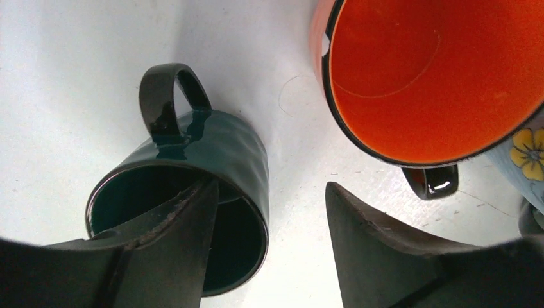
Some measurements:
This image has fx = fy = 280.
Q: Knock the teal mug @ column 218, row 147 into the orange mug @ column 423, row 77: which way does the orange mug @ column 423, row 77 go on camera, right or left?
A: right
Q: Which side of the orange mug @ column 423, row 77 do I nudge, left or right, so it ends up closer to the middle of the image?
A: right
